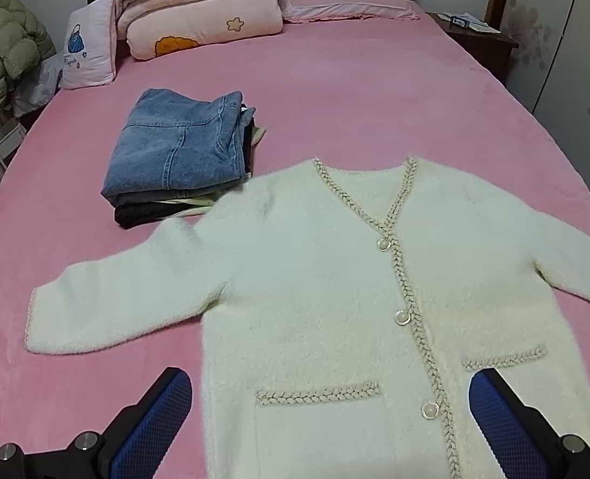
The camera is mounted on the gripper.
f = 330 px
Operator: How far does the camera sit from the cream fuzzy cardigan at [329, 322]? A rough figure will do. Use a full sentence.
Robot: The photo places the cream fuzzy cardigan at [329, 322] at a depth of 43 cm.
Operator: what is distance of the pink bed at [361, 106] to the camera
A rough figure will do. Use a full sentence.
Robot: Looking through the camera, the pink bed at [361, 106] is about 77 cm away.
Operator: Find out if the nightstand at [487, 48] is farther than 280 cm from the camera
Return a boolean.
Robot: false
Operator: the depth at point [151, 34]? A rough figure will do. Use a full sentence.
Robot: From where the picture was taken, point [151, 34] is about 106 cm away.
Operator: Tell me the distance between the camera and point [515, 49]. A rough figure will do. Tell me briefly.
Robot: Point [515, 49] is at a depth of 147 cm.
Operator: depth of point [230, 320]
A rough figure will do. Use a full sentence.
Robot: The distance between the camera and point [230, 320] comes out to 44 cm.
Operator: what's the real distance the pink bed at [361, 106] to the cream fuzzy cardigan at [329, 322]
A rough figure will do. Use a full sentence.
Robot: The actual distance between the pink bed at [361, 106] and the cream fuzzy cardigan at [329, 322] is close to 57 cm.
